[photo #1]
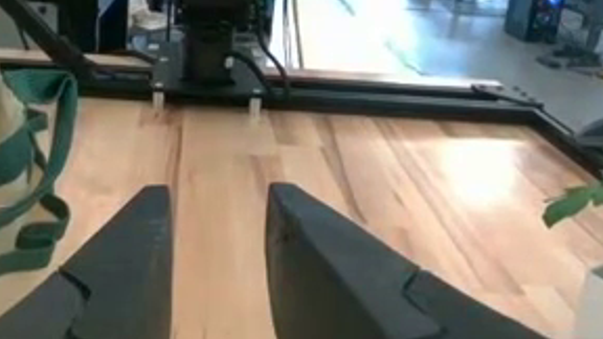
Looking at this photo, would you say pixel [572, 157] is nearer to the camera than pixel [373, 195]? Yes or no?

no

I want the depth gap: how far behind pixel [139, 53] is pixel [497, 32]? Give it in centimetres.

458.6cm

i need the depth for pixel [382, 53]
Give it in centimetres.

448.9cm

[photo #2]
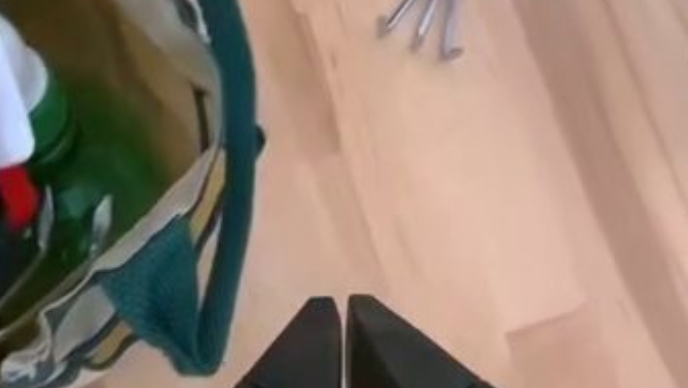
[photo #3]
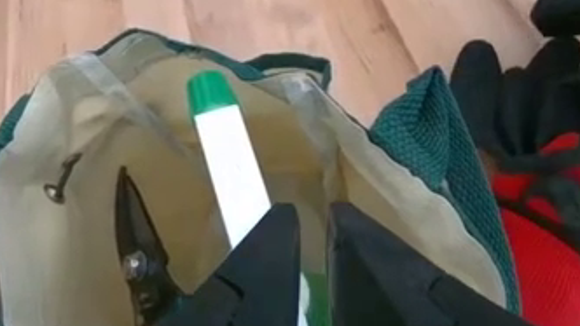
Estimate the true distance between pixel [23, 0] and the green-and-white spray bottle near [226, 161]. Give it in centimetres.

36.3cm

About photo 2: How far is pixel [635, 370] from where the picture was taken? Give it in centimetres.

32.5cm

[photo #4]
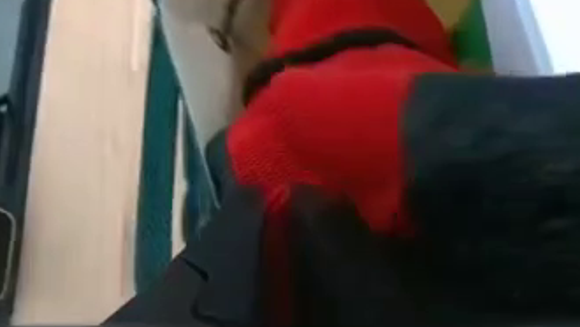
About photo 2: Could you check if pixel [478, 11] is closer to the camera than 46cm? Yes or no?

yes

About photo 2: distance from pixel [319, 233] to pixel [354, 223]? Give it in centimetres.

1.7cm

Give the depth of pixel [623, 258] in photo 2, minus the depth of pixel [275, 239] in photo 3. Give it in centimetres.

24.9cm

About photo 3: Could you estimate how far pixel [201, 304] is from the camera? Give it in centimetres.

6.6cm

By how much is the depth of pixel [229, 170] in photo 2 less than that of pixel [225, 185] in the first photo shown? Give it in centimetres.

40.5cm

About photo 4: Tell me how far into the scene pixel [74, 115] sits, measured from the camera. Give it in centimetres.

30.2cm

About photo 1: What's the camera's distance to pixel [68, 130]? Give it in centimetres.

29.2cm

